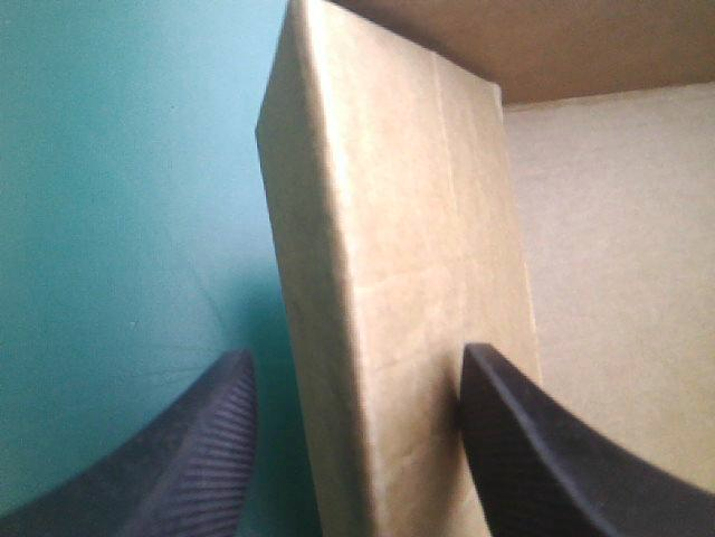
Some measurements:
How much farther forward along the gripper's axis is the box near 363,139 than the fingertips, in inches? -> 0.3
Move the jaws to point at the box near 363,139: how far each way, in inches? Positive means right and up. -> (0.0, 2.1)
